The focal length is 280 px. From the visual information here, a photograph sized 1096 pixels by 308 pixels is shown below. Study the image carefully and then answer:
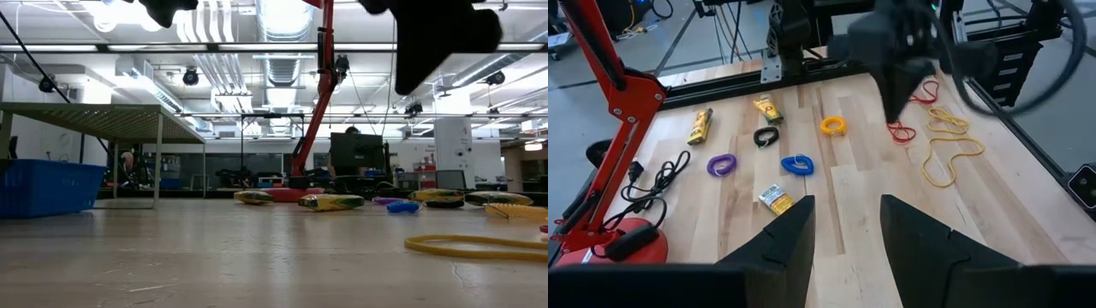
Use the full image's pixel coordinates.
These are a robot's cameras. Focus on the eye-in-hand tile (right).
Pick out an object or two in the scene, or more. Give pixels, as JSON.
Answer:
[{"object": "orange ring", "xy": [832, 125]}]

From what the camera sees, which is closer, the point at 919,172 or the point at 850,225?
the point at 850,225

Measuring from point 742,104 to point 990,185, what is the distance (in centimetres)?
52.5

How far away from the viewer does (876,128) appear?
0.526m

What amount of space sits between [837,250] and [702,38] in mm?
3781

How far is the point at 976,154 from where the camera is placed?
44.9 cm

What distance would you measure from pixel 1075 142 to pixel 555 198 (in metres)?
3.258

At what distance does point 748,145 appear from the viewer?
0.543 metres

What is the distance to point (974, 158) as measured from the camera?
44.4 cm

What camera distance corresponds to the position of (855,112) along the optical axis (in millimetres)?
568

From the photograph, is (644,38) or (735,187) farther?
(644,38)

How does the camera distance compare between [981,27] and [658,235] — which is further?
[981,27]

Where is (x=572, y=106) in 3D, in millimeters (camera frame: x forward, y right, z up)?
(2686, -2466, 491)

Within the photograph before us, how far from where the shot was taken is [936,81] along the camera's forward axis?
0.608 metres

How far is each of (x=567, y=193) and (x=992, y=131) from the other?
247.8cm

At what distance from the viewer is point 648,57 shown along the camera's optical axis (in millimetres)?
3270

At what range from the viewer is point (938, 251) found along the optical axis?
0.065m

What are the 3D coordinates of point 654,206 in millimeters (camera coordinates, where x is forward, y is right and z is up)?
(462, -286, -84)
